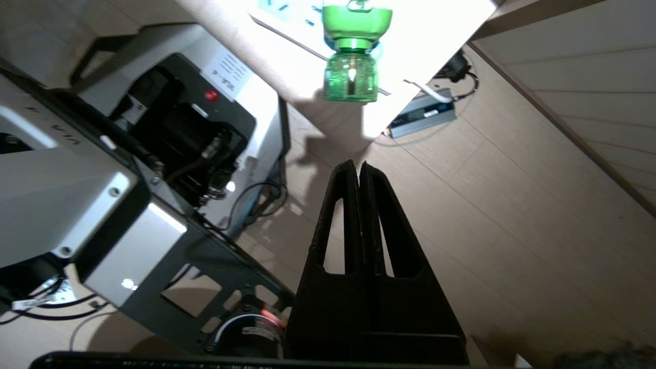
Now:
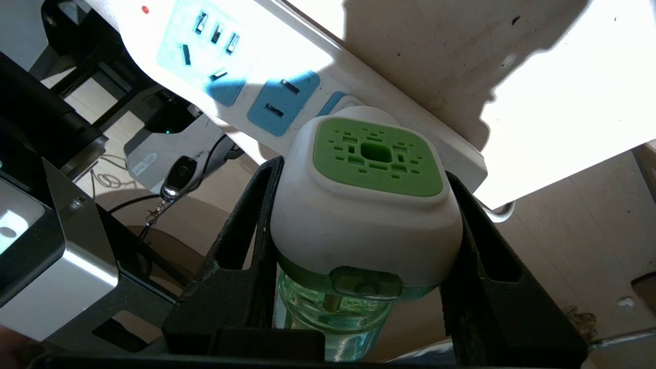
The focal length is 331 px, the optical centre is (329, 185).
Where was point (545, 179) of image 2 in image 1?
[440, 51]
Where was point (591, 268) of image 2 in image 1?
[617, 288]
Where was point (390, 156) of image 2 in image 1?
out of view
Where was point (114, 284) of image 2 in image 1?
[182, 232]
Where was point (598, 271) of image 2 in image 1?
[626, 290]
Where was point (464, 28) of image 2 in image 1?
out of view
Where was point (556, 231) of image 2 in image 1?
[564, 253]
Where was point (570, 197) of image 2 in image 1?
[560, 215]
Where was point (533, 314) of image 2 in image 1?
on the gripper
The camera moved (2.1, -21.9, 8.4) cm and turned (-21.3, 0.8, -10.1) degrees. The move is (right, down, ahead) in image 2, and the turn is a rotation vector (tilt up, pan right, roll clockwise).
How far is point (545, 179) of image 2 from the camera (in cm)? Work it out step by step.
Same point in image 1: (440, 51)
Lens distortion: small
Corrected for the turn = (440, 51) rotated by (21.3, -0.8, 10.1) degrees = (502, -95)
Shift in y = -95 - 179 = -274 px
Pixels from centre = -95 - 185 = -280 px
Depth = (focal length * move down - pixels from centre * move ahead) / shift = (331 * (-21.9) - (-280) * 8.4) / (-274) = (-7248.9 - (-2352)) / (-274) = -4896.9 / (-274) = 17.9 cm
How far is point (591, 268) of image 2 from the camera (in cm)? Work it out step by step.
Same point in image 1: (617, 288)
Lens distortion: small
Corrected for the turn = (617, 288) rotated by (21.3, -0.8, 10.1) degrees = (580, 206)
Shift in y = 206 - 268 = -62 px
Pixels from centre = 206 - 185 = 21 px
Depth = (focal length * move down - pixels from centre * move ahead) / shift = (331 * (-21.9) - 21 * 8.4) / (-62) = (-7248.9 - 176.4) / (-62) = -7425.3 / (-62) = 119.8 cm
